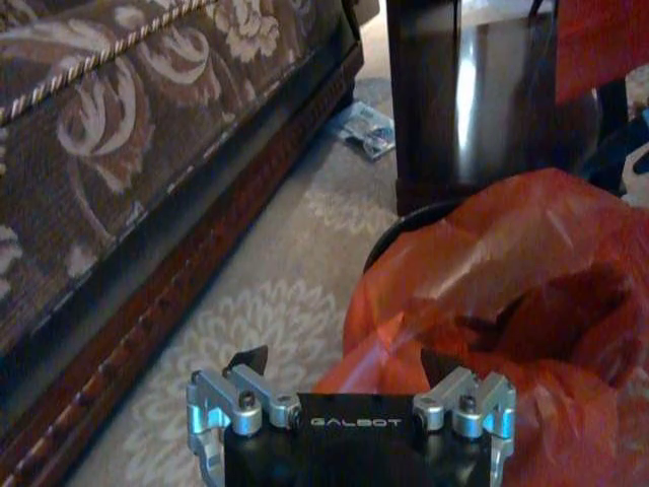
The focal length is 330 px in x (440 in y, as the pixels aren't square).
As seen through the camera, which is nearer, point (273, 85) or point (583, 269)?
point (583, 269)

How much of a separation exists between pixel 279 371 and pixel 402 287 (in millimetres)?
417

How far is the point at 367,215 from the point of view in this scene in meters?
0.88

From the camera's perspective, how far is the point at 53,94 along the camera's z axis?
0.40 metres

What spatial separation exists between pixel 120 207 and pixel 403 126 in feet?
1.87

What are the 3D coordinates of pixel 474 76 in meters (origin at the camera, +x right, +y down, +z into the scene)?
(0.287, -0.254, 0.656)

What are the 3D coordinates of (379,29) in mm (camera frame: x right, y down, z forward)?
(344, -1114, 2264)

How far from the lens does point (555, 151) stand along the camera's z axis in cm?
65.6

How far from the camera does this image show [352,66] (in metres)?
1.37

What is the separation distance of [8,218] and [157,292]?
0.884 ft

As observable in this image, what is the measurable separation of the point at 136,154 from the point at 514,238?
48.6 centimetres

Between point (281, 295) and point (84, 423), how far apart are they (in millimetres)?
384

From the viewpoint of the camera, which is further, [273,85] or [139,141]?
[273,85]

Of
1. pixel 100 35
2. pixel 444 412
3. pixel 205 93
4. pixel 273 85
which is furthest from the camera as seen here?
pixel 273 85

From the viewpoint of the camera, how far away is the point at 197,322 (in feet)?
2.47

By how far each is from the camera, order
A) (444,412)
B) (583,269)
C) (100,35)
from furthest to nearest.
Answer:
(100,35) → (583,269) → (444,412)

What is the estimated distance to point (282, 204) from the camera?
1.02m

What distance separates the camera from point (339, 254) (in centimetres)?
80.3

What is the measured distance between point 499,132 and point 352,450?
0.70 meters

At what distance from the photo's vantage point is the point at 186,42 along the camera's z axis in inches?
22.19

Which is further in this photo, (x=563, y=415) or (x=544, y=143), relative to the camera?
(x=544, y=143)

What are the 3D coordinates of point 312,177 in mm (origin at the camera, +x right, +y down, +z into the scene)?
(-55, -173, 1097)

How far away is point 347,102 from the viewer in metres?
1.42
